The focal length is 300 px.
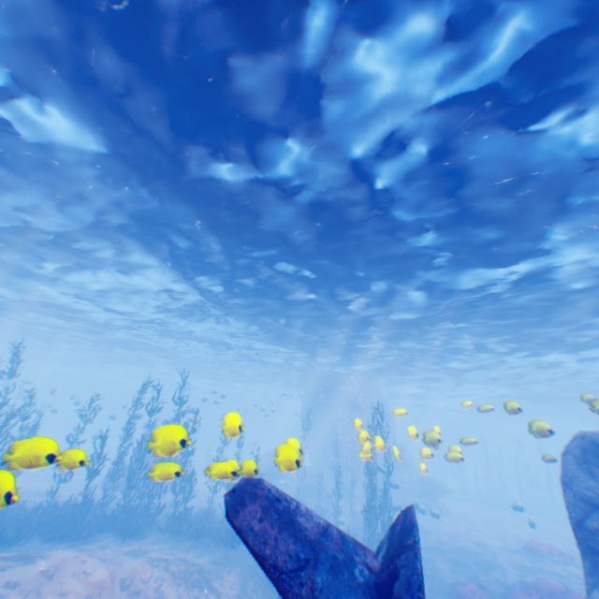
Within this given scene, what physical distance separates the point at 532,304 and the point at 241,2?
57.9 feet

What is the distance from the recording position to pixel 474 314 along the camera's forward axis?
1744cm

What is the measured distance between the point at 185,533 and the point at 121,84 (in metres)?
19.1

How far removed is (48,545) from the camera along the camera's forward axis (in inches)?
490

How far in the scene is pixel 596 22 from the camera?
5.61 m

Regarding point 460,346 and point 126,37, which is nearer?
point 126,37

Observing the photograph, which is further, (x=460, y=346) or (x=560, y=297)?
(x=460, y=346)

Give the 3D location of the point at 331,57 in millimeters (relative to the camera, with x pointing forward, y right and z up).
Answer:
(6555, 707, 5295)

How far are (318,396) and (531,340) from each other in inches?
814

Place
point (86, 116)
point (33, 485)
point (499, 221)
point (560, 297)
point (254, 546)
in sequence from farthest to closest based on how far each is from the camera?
point (33, 485) → point (560, 297) → point (499, 221) → point (86, 116) → point (254, 546)

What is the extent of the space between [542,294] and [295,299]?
12.7m

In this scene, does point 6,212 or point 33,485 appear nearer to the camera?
point 6,212

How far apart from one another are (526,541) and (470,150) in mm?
25036

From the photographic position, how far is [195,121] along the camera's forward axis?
8.27 meters

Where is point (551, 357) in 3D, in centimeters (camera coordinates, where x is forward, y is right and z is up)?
(2302, 1938, -450)

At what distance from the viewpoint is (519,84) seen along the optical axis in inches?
262

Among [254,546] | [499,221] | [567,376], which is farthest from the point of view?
[567,376]

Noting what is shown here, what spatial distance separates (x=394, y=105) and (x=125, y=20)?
20.3 feet

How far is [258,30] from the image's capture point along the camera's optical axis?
20.5ft

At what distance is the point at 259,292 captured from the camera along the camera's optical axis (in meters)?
17.8

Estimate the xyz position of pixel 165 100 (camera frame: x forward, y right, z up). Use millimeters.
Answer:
(7824, -3509, 5196)

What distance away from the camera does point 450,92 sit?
6.93m

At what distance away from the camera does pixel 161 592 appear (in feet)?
33.0
